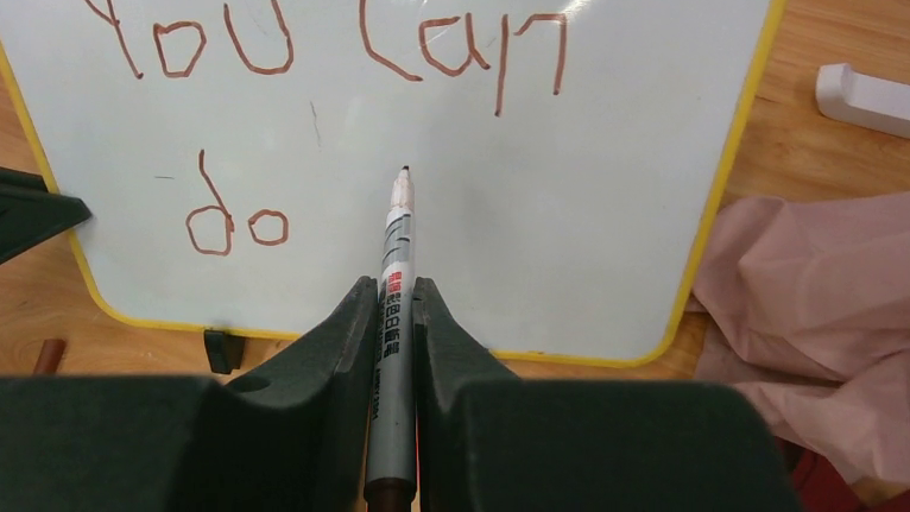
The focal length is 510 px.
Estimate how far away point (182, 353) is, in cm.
34.6
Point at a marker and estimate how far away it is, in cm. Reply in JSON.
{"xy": [390, 488], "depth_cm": 8.6}
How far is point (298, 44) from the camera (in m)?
0.227
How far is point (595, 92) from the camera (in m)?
0.222
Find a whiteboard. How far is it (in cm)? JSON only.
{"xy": [532, 69], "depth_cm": 22.2}
